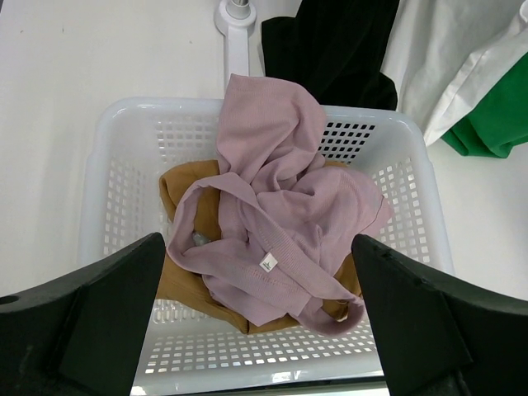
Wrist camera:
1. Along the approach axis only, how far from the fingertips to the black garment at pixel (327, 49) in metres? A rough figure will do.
The black garment at pixel (327, 49) is 0.30 metres ahead.
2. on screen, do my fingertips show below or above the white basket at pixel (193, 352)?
The fingertips appear above the white basket at pixel (193, 352) in the image.
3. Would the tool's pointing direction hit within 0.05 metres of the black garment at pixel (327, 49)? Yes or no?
No
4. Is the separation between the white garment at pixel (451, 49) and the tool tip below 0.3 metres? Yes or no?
No
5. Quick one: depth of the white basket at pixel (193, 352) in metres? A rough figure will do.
Looks like 0.31 metres.
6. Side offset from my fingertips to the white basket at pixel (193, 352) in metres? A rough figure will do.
Around 0.07 metres left.
